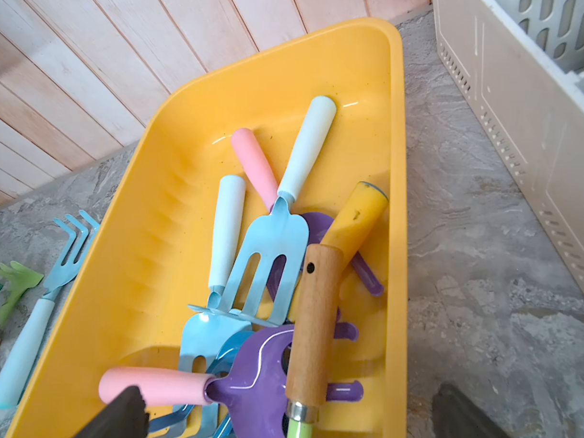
the yellow storage box at (399, 161) along-axis offset from the fingertips - 10.1 centimeters
the yellow storage box at (399, 161) lateral side relative to the gripper - Right
the purple hand rake at (253, 395) side relative to gripper (left/right) - Left
